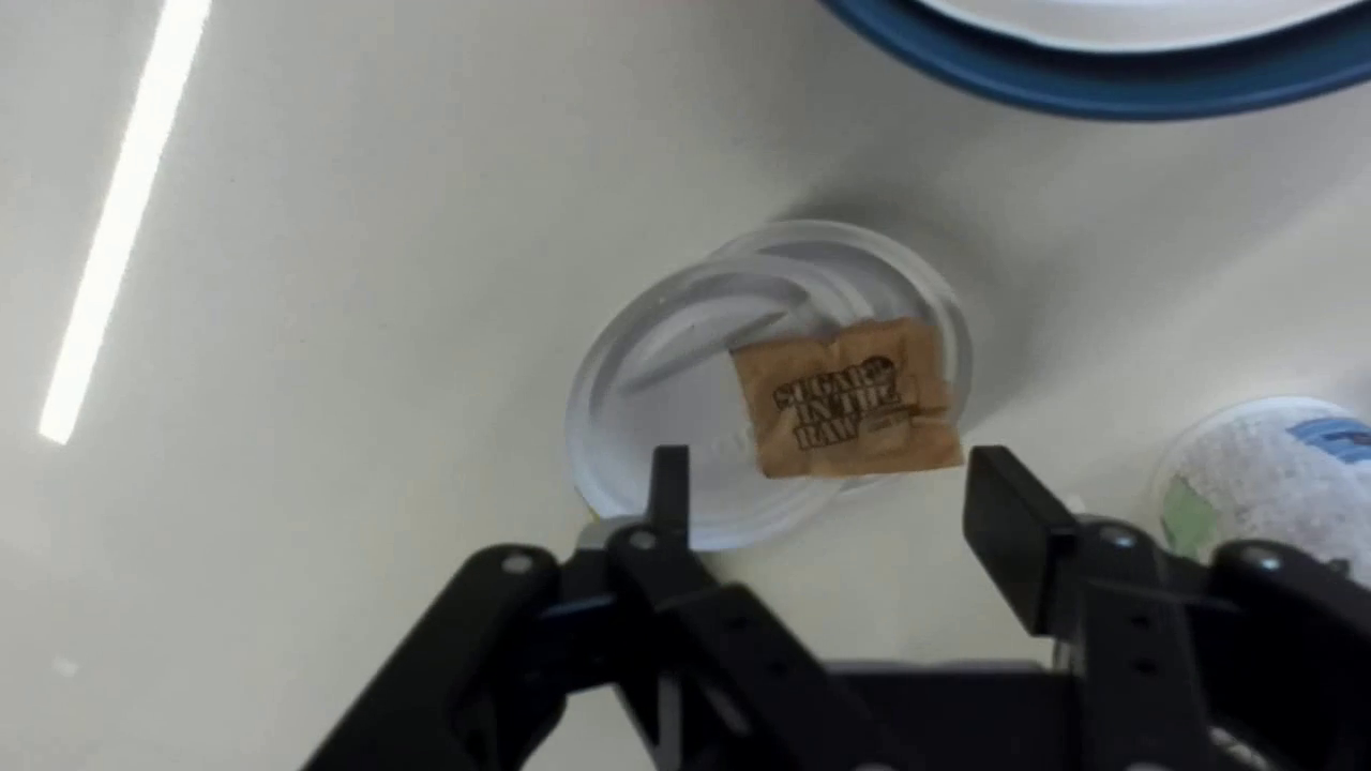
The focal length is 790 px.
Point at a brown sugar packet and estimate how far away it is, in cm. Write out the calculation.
Location: (852, 399)
Edges: (751, 423), (949, 386)
Size in the image = √((949 − 751)² + (423 − 386)²) = 201 px
Physical size ≈ 5.8 cm
Distance from the camera = focal length × physical size / size in the image = 790 × 5.8 / 201 = 22.8 cm
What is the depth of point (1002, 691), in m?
0.092
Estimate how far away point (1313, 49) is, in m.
0.128
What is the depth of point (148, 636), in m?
0.376
